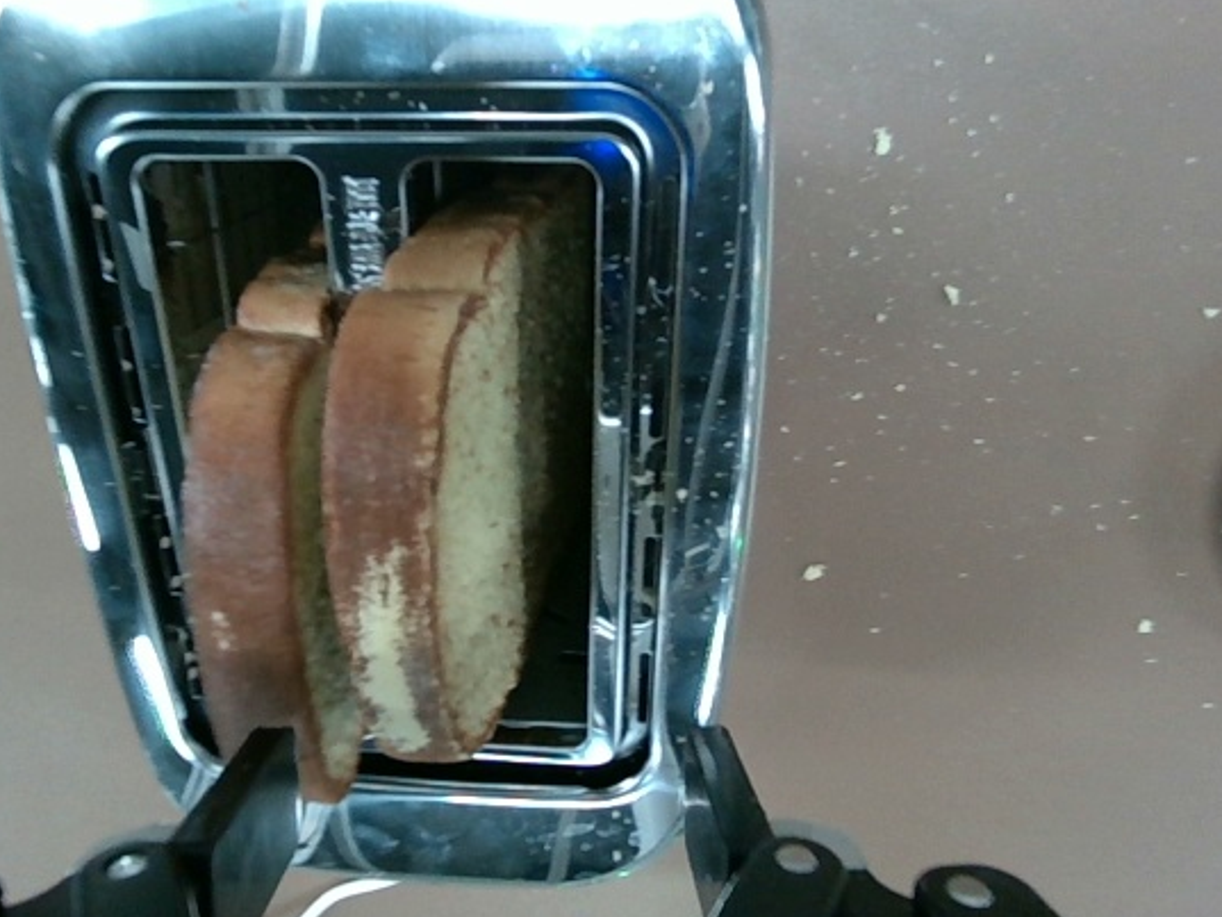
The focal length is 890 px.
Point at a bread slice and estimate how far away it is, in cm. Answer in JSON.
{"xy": [460, 385], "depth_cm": 14.4}
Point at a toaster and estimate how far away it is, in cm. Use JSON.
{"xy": [228, 64], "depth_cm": 15.4}
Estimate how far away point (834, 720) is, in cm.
43.1
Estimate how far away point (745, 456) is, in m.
0.183
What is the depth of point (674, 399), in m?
0.175
